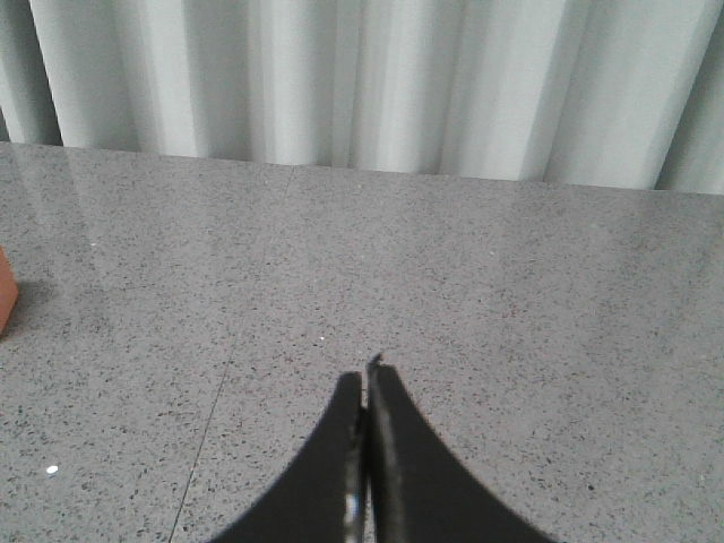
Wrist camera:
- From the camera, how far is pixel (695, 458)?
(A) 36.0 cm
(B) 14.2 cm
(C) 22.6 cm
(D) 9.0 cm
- (A)
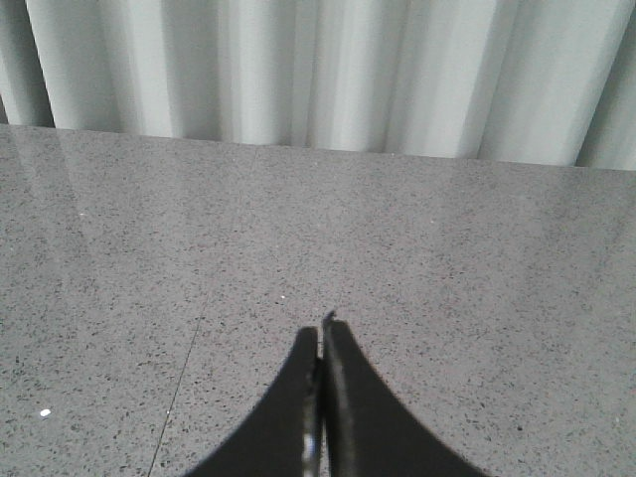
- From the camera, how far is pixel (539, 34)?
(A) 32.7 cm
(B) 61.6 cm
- (B)
